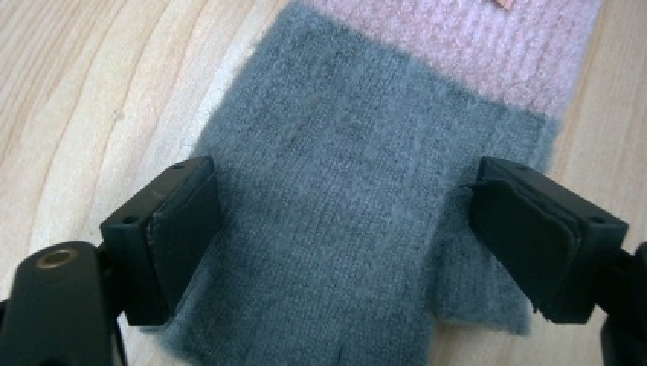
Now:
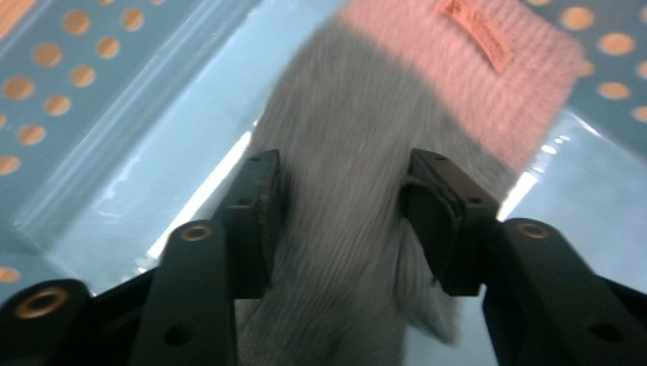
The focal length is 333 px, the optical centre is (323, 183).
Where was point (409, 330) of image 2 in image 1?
out of view
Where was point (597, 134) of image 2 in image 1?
out of view
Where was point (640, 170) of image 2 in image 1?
out of view
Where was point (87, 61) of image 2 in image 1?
out of view
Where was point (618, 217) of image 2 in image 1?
out of view
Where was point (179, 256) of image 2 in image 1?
on the gripper
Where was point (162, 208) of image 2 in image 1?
out of view
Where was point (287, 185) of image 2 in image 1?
moved
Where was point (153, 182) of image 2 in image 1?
out of view
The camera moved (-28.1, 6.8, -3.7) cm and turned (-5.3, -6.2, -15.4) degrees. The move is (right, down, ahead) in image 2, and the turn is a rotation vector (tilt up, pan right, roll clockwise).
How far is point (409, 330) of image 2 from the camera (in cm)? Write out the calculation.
Match in image 1: out of view, so can't triangulate
Estimated depth ≈ 13.1 cm
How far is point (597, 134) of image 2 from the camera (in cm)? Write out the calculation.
Match in image 1: out of view, so can't triangulate
Estimated depth ≈ 14.7 cm
